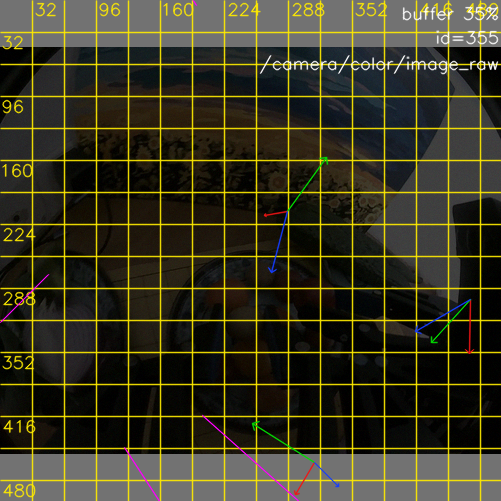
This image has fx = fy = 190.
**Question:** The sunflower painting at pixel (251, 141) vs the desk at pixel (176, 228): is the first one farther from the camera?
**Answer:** No.

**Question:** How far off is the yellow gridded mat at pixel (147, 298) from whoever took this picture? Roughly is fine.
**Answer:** Approx. 16cm.

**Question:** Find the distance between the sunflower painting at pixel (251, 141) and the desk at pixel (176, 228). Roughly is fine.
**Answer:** Approx. 13cm.

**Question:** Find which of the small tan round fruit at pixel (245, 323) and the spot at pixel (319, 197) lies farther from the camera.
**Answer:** The spot at pixel (319, 197).

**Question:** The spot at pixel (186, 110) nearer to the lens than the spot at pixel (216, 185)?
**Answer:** Yes.

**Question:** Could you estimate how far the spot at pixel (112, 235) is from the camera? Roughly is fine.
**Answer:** Approx. 19cm.

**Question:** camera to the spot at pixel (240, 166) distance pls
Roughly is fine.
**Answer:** Approx. 21cm.

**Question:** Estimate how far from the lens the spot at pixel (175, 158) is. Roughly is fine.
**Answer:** Approx. 19cm.

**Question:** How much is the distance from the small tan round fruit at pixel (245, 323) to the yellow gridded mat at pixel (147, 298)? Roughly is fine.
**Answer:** Approx. 10cm.

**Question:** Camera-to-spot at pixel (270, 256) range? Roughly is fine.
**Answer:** Approx. 20cm.

